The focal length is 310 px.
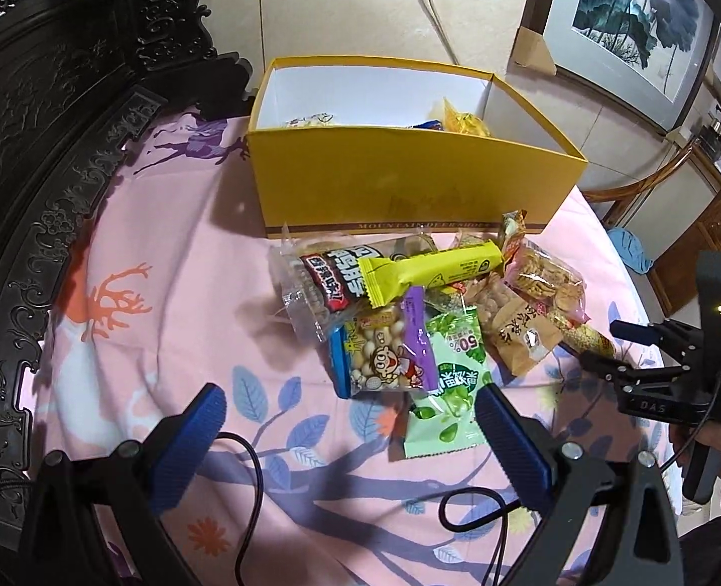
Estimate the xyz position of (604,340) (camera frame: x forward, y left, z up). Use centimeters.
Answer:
(23.4, -24.5, -4.5)

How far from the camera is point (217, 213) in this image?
0.301 metres

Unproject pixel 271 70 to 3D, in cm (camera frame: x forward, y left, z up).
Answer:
(29.8, 10.7, 27.7)

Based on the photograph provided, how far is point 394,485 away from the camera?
7.40 inches

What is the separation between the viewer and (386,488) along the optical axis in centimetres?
18.7

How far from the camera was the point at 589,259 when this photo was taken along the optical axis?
0.324 m

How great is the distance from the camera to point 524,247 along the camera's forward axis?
10.97 inches

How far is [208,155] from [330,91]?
0.193 meters

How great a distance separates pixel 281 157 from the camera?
21.2 cm

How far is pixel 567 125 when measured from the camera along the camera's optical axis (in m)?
0.562

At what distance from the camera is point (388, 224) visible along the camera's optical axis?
0.293 m

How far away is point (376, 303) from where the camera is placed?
7.57 inches

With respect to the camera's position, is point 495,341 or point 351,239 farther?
point 351,239

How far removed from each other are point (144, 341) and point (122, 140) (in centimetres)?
28.5

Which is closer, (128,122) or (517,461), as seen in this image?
(517,461)

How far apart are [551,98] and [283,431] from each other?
0.801 m

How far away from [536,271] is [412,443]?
19.2 centimetres

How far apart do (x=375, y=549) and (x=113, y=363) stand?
25.5cm

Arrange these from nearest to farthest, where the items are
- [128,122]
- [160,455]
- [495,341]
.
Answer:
[160,455], [495,341], [128,122]

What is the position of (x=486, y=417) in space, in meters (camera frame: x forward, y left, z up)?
(0.099, -0.046, -0.045)

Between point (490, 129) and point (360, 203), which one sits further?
point (490, 129)

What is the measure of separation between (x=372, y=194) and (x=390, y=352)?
136 millimetres

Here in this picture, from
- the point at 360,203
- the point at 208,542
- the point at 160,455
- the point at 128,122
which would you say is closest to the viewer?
the point at 160,455
